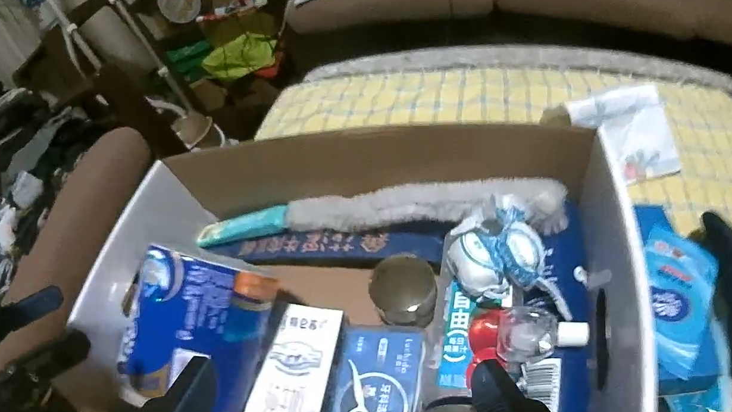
Input: If a reach ended at the grey duster located at 424,209 instead of the tissue pack located at 192,310, which way must the arm go to fix it, right or left?
A. left
B. right
Output: A.
Input: To put the tissue pack located at 192,310 on the opposite side of the grey duster located at 424,209 in the camera's view, should it be moved right or left?
A. right
B. left
Output: A.
